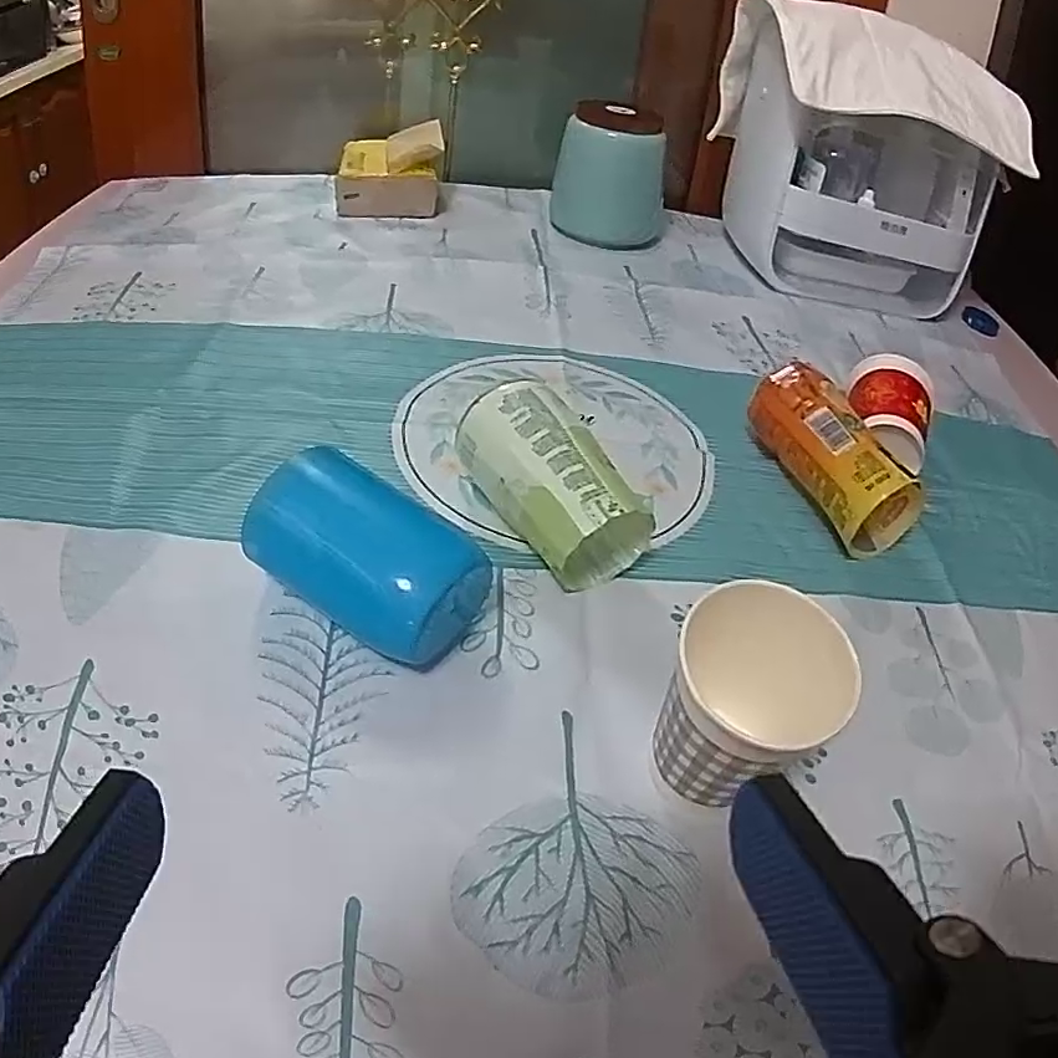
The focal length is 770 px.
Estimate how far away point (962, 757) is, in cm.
40.0
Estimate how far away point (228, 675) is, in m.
0.42
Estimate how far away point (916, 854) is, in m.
0.35
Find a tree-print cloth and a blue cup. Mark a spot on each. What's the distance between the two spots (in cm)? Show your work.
Tree-print cloth: pixel (430, 939), depth ≈ 32.3 cm
Blue cup: pixel (403, 579), depth ≈ 39.7 cm
Offset across the image ≈ 16.6 cm
Depth offset = 39.7 - 32.3 = 7.4 cm
Straight-line distance = √(offset across the image² + depth offset²) = √(16.6² + 7.4²) = 18.2 cm
